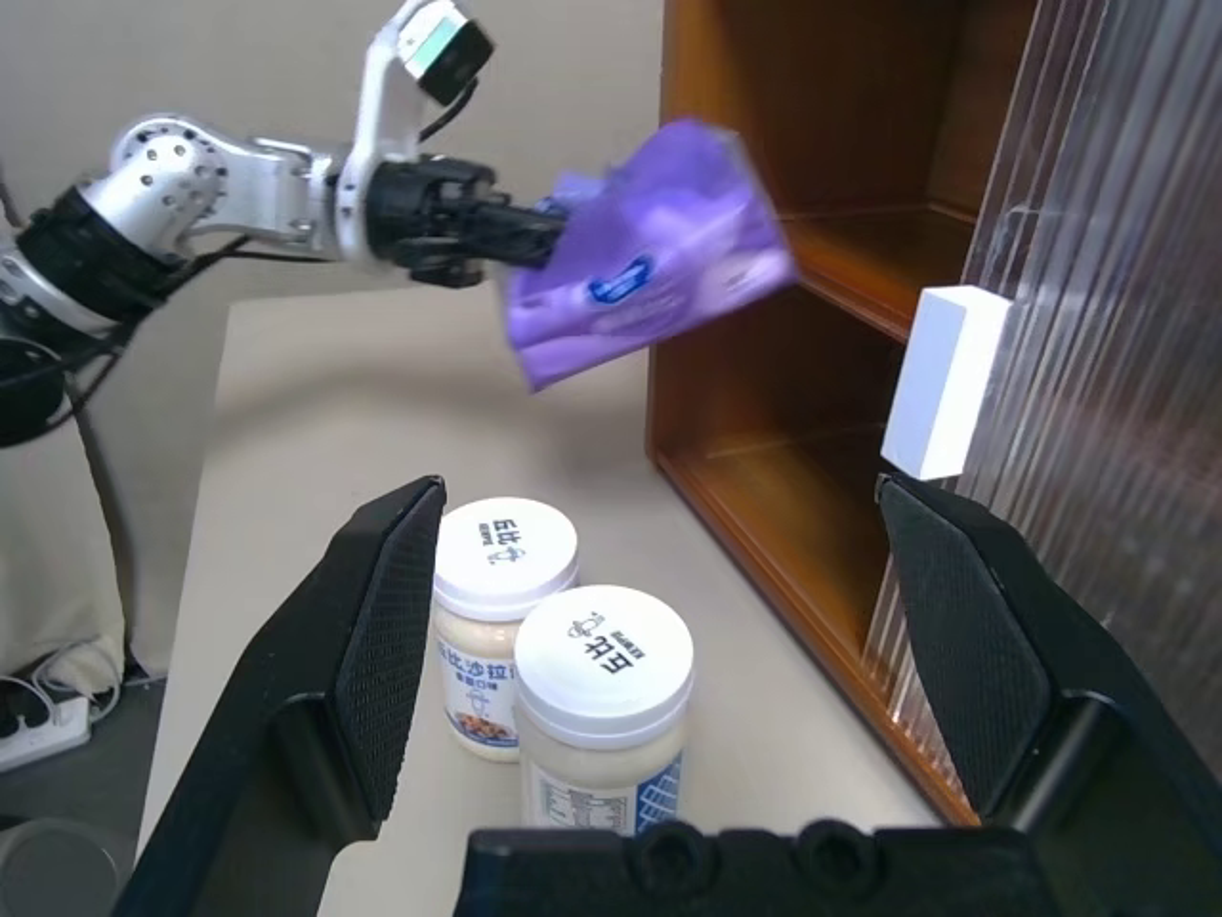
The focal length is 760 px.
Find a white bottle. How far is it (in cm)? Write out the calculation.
Pixel: (506, 549)
Edges: (483, 755), (515, 499)
Span in pixels = √((515 - 483)² + (755 - 499)²) = 258 px
True span ≈ 9.8 cm
Distance from the camera = focal length · true span / span in pixels = 760 · 9.8 / 258 = 28.9 cm
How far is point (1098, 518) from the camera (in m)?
0.205
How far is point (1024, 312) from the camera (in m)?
0.210
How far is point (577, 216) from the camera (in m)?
0.327
